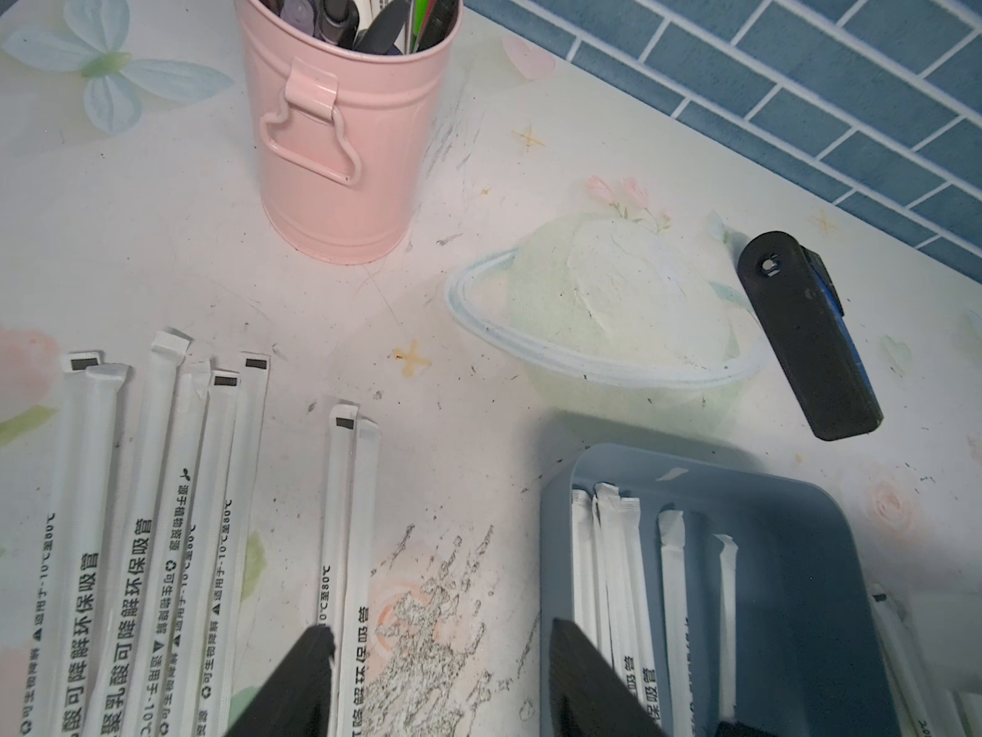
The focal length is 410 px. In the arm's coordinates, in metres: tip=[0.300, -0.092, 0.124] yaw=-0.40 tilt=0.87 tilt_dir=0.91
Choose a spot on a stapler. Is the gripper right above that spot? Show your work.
Stapler: pixel (808, 344)
Going straight down, the gripper lands at: (367, 594)
Offset right in the image ~ 0.325 m
Offset up in the image ~ 0.159 m
Image right, in the arm's axes = (cos(yaw), sin(yaw)) = (cos(-0.40), sin(-0.40)) = (0.921, -0.389)
Image up, in the arm's axes = (-sin(yaw), cos(yaw)) = (0.389, 0.921)
Move = offset right * image right + offset up * image up = 0.325 * (0.921, -0.389) + 0.159 * (0.389, 0.921) = (0.361, 0.020) m
Goal = tip + move = (0.300, -0.092) + (0.361, 0.020) = (0.661, -0.072) m
Length of the move = sqrt(0.361**2 + 0.020**2) = 0.362 m
Lined up (within 0.02 m)? 0.362 >= 0.02, so no
